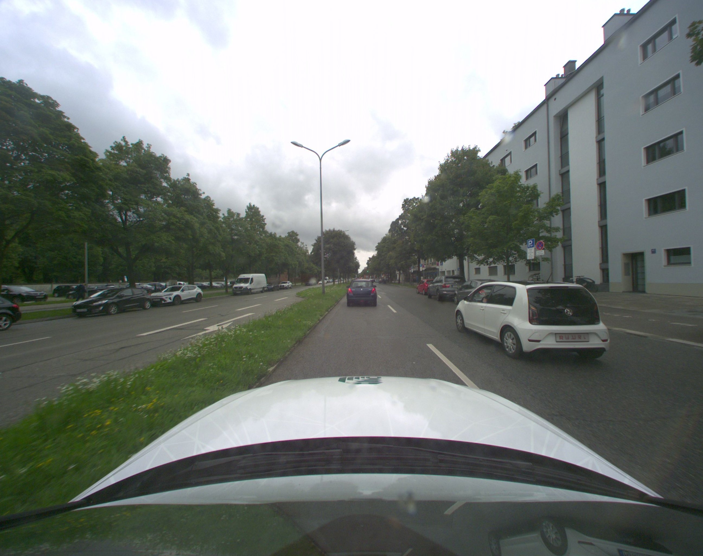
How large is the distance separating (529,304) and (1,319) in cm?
1730

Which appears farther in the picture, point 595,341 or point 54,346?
point 54,346

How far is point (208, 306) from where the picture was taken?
17113 millimetres

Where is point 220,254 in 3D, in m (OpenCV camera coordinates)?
(-13.65, -2.20, 26.44)

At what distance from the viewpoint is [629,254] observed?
16.0 m

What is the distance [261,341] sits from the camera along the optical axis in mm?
5032

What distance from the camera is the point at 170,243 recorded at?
60.7 feet

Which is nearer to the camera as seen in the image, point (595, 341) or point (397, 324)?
point (595, 341)

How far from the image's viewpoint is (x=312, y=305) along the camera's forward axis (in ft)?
36.9

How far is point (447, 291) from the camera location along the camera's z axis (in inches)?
666

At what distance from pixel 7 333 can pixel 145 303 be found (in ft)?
24.2

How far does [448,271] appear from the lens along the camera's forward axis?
152ft

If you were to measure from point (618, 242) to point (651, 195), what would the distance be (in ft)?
9.66

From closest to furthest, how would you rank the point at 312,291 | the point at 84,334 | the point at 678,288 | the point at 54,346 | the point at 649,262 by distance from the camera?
the point at 54,346, the point at 84,334, the point at 678,288, the point at 649,262, the point at 312,291

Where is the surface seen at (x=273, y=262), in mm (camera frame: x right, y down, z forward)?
(-14821, -2415, 46821)

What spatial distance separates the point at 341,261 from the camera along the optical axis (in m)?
38.0

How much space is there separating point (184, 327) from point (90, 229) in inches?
501

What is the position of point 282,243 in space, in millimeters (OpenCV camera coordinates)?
(-14786, -6580, 52710)

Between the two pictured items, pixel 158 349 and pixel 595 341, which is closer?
pixel 595 341

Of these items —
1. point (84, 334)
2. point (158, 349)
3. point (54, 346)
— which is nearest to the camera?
point (158, 349)

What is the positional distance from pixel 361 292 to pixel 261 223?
3139 centimetres

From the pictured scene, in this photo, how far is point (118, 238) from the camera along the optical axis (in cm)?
1910

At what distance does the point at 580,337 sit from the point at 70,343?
11.5m
